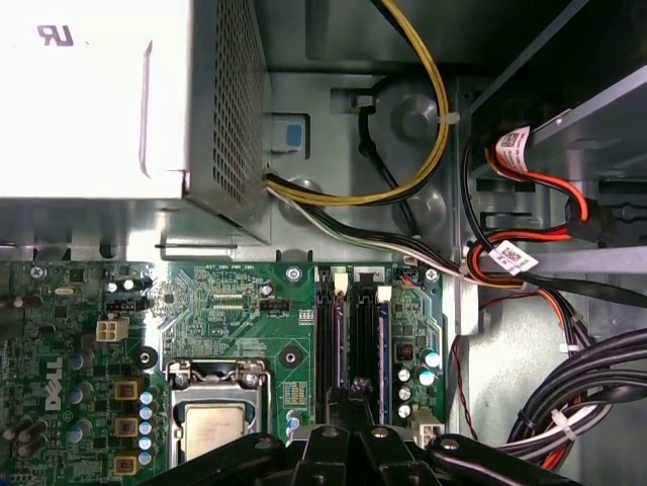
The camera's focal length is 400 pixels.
Which has the larger distance to the camera, point x=607, y=67 or the power supply located at x=90, y=101? Tell me briefly.
That's point x=607, y=67.
I want to know how far the power supply located at x=90, y=101 is from point x=419, y=359. (in cm) Round it. Tell me briefly.
Straight line: 19 cm.
Give me the depth of point x=461, y=408. (in cm) Round it. Tell me briefly.
Depth: 22 cm.
If you stretched a string from point x=77, y=280 straight to point x=312, y=254, how long would it be? (in cm) Round it. Tell me briefly.
That's roughly 12 cm.
I need to know which is nearer the camera, point x=241, y=51 or point x=419, y=359. Tell me briefly.
Point x=241, y=51 is in front.
the camera and point x=412, y=66 less than 50 cm apart? (Y/N)
Y.
